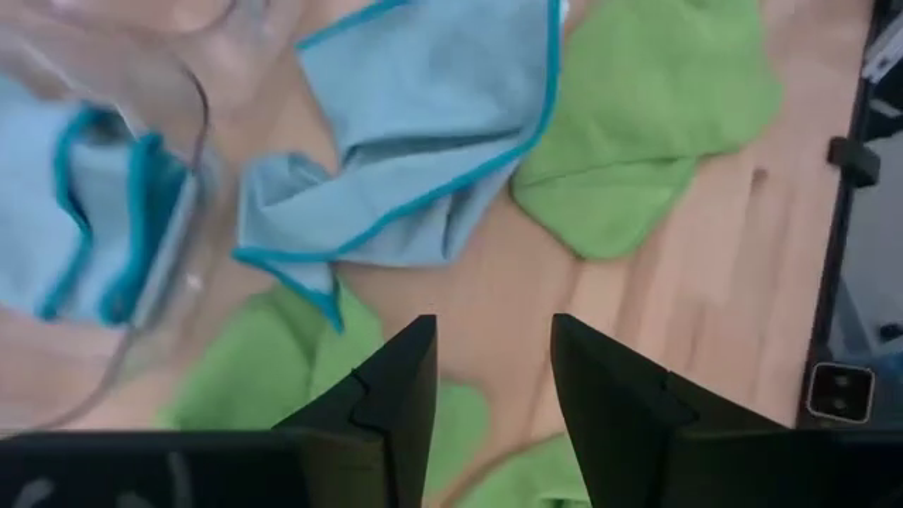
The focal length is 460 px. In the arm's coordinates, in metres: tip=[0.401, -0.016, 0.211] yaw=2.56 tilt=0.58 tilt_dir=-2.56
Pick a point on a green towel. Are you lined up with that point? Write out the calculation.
Green towel: at (669, 99)
Spot straight below the gripper: (394, 338)
Gap right in the picture ~ 0.214 m
Gap up in the picture ~ 0.189 m
Picture right, in the arm's axes = (cos(yaw), sin(yaw)) = (cos(2.56), sin(2.56)) = (-0.836, 0.549)
Picture up, in the arm's axes = (-sin(yaw), cos(yaw)) = (-0.549, -0.836)
Move = gap right * picture right + gap up * picture up = 0.214 * (-0.836, 0.549) + 0.189 * (-0.549, -0.836) = (-0.283, -0.041) m
New position = tip + move = (0.401, -0.016) + (-0.283, -0.041) = (0.118, -0.057) m
Distance to move = sqrt((-0.283)**2 + (-0.041)**2) = 0.286 m
Lined up (within 0.02 m)? 0.286 >= 0.02, so no
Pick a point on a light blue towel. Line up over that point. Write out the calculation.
Light blue towel: at (431, 71)
Spot straight below the gripper: (394, 338)
Gap right in the picture ~ 0.022 m
Gap up in the picture ~ 0.196 m
Picture right, in the arm's axes = (cos(yaw), sin(yaw)) = (cos(2.56), sin(2.56)) = (-0.836, 0.549)
Picture up, in the arm's axes = (-sin(yaw), cos(yaw)) = (-0.549, -0.836)
Move = gap right * picture right + gap up * picture up = 0.022 * (-0.836, 0.549) + 0.196 * (-0.549, -0.836) = (-0.126, -0.152) m
New position = tip + move = (0.401, -0.016) + (-0.126, -0.152) = (0.275, -0.168) m
Distance to move = sqrt((-0.126)**2 + (-0.152)**2) = 0.197 m
Lined up to begin with (within 0.02 m)? 0.197 >= 0.02, so no
